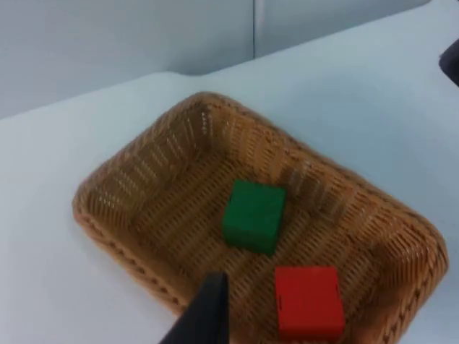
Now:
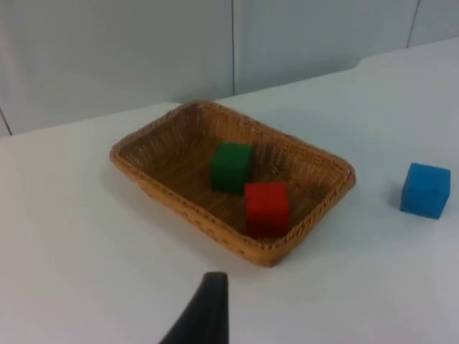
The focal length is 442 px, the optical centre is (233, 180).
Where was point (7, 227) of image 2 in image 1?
out of view
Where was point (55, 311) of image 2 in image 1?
out of view
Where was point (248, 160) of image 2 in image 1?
[279, 216]
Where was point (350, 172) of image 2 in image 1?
[439, 249]
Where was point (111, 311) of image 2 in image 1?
out of view
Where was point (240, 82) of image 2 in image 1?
[263, 35]
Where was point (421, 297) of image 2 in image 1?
out of view
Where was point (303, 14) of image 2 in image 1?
out of view
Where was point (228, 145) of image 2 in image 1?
[249, 186]
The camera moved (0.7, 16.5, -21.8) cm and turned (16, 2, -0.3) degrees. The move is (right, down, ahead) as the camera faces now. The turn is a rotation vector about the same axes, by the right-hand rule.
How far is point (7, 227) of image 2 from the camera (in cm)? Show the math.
Same point in image 1: out of view, so can't triangulate
Estimated depth ≈ 58.1 cm
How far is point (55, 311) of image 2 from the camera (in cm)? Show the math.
Same point in image 1: out of view, so can't triangulate
Estimated depth ≈ 48.7 cm
